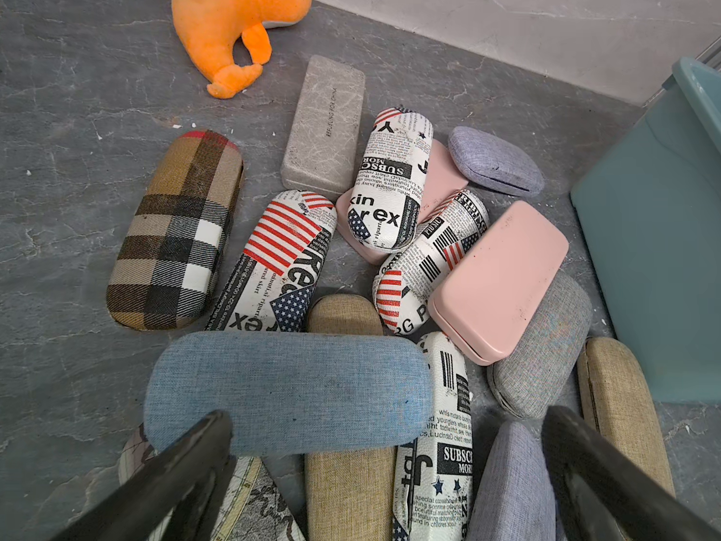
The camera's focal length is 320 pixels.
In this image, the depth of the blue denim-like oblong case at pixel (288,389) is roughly 185 millimeters.
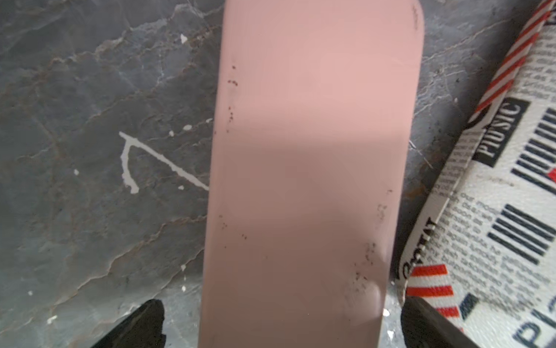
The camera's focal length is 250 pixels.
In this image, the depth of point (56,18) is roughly 104 millimeters.
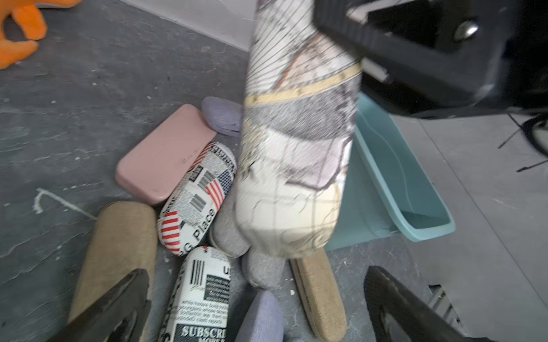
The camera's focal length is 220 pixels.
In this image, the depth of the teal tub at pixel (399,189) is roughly 488 millimeters.
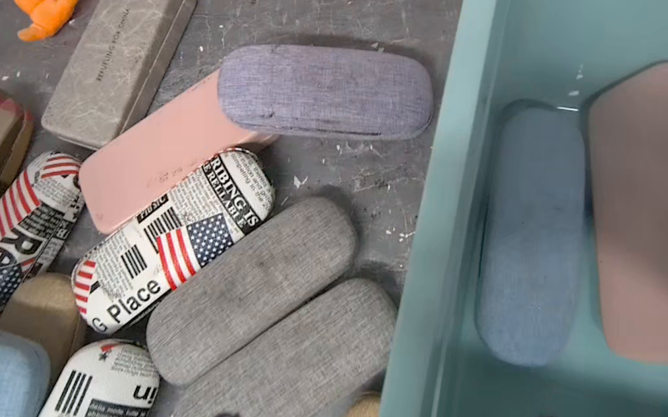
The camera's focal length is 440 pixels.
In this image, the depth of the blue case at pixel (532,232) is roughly 264 millimeters.
